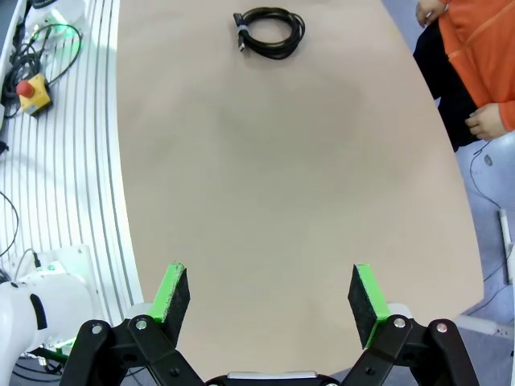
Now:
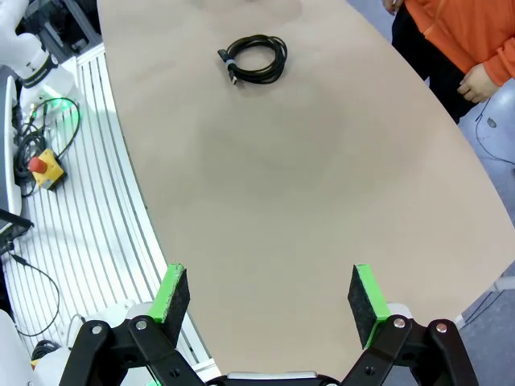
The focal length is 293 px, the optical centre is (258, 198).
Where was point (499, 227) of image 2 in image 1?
[468, 268]
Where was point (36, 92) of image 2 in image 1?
[43, 15]
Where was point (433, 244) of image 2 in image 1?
[398, 267]
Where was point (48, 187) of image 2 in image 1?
[31, 113]
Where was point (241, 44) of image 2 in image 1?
[260, 13]
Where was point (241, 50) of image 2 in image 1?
[257, 18]
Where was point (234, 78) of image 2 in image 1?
[242, 45]
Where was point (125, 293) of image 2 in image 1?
[81, 237]
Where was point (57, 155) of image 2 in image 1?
[48, 82]
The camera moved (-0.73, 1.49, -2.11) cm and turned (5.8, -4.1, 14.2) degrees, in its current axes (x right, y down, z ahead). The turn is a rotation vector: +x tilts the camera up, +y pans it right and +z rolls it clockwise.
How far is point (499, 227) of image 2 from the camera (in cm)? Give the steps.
In image 1: (468, 268)
Lens distortion: too large to triangulate
Depth by eye ≈ 41.9 cm
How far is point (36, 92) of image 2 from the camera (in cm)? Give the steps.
In image 1: (43, 15)
Lens distortion: too large to triangulate
Depth by eye ≈ 64.0 cm
